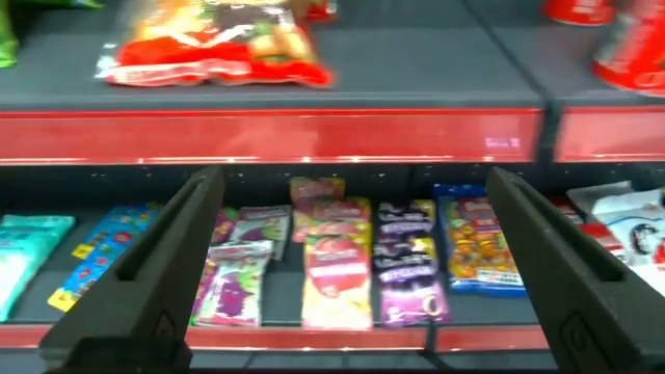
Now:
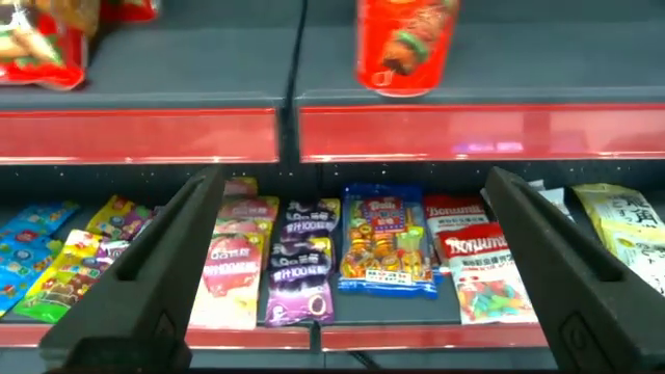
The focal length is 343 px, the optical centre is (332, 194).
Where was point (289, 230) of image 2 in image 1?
[386, 230]
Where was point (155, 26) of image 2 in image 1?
[337, 25]
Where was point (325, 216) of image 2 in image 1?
[420, 217]
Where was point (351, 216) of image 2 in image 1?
[449, 217]
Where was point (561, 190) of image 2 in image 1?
[656, 192]
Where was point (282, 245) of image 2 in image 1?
[383, 246]
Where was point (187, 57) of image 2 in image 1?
[404, 57]
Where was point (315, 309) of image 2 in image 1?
[431, 309]
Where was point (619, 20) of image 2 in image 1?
out of view
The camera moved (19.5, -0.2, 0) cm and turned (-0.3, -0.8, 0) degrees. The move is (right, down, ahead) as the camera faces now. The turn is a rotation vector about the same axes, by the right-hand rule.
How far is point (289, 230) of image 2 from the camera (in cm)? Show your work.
Match in image 1: (386, 230)
Lens distortion: small
With the camera's turn undone = (386, 230) rotated by (0.3, 0.8, 0) degrees = (391, 228)
Shift in x = 391 - 289 = 102 px
Pixels from centre = 391 - 332 = 59 px
Depth = (focal length * move right - pixels from centre * move ahead) / shift = (343 * 19.5 - 59 * 0) / 102 = (6688.5 - 0) / 102 = 6688.5 / 102 = 65.6 cm
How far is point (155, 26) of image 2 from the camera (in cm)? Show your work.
Match in image 1: (337, 25)
Lens distortion: small
With the camera's turn undone = (337, 25) rotated by (0.3, 0.8, 0) degrees = (342, 23)
Shift in x = 342 - 155 = 187 px
Pixels from centre = 342 - 332 = 10 px
Depth = (focal length * move right - pixels from centre * move ahead) / shift = (343 * 19.5 - 10 * 0) / 187 = (6688.5 - 0) / 187 = 6688.5 / 187 = 35.8 cm
